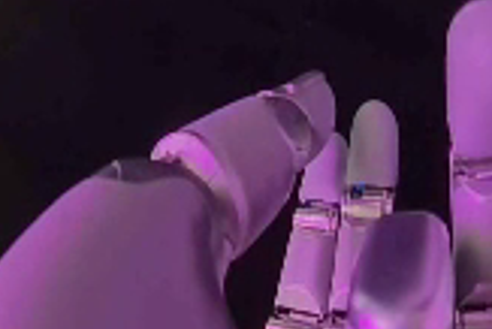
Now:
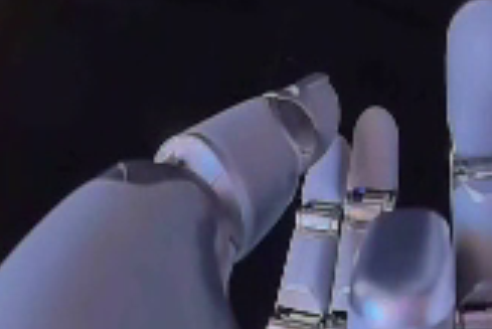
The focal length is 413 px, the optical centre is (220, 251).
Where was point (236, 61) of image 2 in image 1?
[256, 31]
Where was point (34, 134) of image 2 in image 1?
[56, 120]
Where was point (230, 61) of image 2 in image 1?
[250, 32]
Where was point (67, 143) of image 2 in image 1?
[90, 126]
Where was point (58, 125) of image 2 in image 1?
[79, 109]
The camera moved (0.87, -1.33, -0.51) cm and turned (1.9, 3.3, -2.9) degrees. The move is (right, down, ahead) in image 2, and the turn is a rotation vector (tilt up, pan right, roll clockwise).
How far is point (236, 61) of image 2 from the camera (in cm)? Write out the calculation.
Same point in image 1: (256, 31)
Lens distortion: too large to triangulate
Depth ≈ 66.8 cm
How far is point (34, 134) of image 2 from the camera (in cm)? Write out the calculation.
Same point in image 1: (56, 120)
Lens distortion: too large to triangulate
Depth ≈ 76.4 cm
